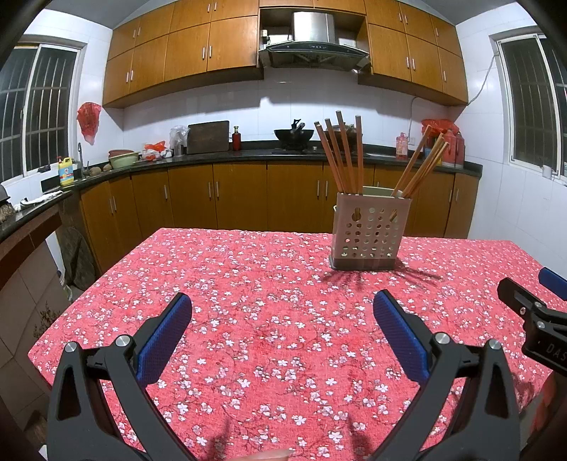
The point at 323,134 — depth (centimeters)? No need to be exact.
28
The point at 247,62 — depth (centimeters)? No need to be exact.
130
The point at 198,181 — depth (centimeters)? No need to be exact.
146
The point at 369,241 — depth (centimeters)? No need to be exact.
37
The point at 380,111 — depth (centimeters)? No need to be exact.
173
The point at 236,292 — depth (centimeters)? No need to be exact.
33
